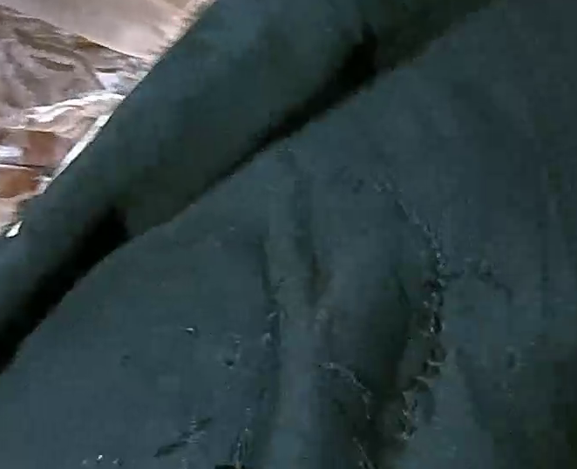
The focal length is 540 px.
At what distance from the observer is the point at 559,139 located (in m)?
0.125

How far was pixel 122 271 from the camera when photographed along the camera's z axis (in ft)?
0.753

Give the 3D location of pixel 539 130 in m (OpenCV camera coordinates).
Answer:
(0.066, -0.030, 0.130)

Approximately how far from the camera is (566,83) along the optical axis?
0.427 ft

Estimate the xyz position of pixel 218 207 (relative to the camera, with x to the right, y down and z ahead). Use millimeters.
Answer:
(-26, -10, 200)

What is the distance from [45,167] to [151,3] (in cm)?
20.4

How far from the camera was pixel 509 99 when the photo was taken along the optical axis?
14.1 cm

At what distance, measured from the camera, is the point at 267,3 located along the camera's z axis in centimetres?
22.7

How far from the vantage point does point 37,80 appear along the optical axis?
383 millimetres

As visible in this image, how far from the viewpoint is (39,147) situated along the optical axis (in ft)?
1.465

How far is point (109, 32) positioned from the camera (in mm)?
360

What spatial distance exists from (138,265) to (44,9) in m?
0.231

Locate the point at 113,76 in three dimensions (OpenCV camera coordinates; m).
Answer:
(-0.134, -0.130, 0.399)

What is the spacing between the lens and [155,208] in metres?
0.218
